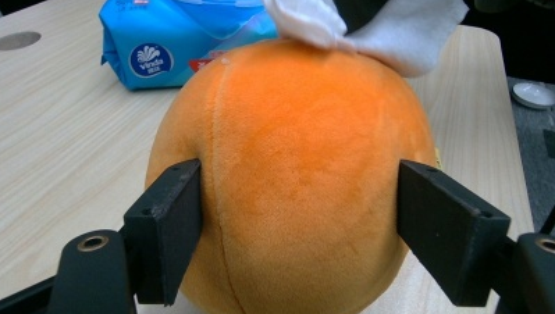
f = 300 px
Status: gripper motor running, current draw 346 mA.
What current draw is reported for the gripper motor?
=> The reported current draw is 346 mA.
Depth reading at the spot at (89,45)?
=> roughly 0.338 metres
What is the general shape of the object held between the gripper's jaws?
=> The object is roughly spherical.
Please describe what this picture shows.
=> The picture shows a soft orange plush object between two black gripper jaws above a light wood-patterned table, with a blue package bearing the word "Vinda" behind it.
Need depth of the orange plush seen at (291,179) from the camera.
=> roughly 0.078 metres
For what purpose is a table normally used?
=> Supporting objects for work or dining
